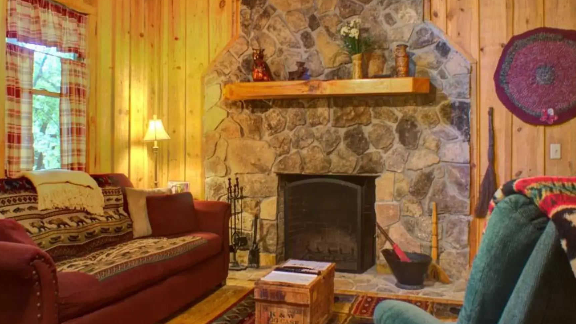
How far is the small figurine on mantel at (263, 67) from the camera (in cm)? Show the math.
Edge pixels: (259, 48), (261, 82)
Real size ≈ 31.5 cm
Size in the image = √((261 − 259)² + (82 − 48)²) = 34 px
Focal length ≈ 520 px
Distance from the camera = focal length × real size ÷ size in the image = 520 × 31.5 ÷ 34 = 481.8 cm
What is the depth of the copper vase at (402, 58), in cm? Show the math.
Edge pixels: (401, 43), (403, 77)
Real size ≈ 28.8 cm
Size in the image = √((403 − 401)² + (77 − 43)²) = 34 px
Distance from the camera = focal length × real size ÷ size in the image = 520 × 28.8 ÷ 34 = 440.5 cm
